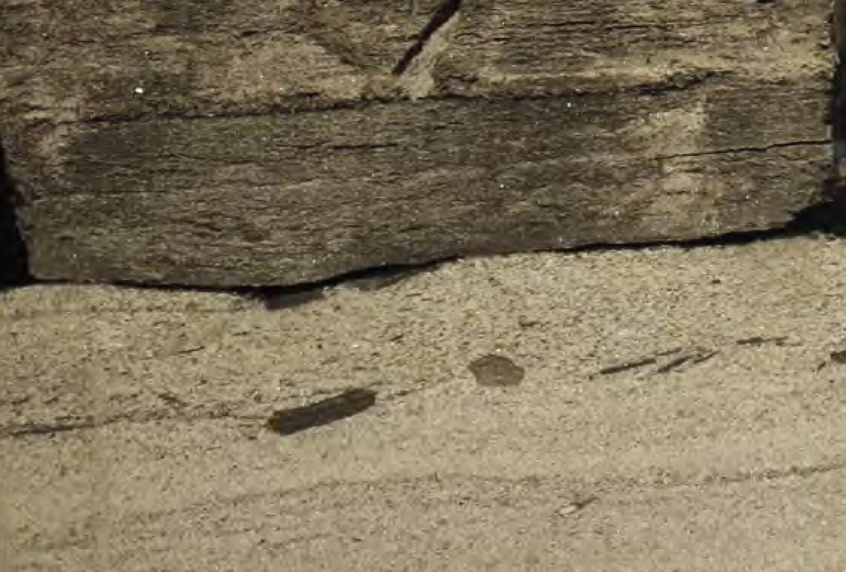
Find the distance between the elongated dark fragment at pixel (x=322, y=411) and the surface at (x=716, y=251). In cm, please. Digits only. 15.2
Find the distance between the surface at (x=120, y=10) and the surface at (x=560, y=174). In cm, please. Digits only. 16.0
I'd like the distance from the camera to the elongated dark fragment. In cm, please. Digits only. 69.5
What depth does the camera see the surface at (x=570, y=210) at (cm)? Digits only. 68.1
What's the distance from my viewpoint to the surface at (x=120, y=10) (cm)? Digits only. 64.7
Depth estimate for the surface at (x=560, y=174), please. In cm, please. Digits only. 67.5
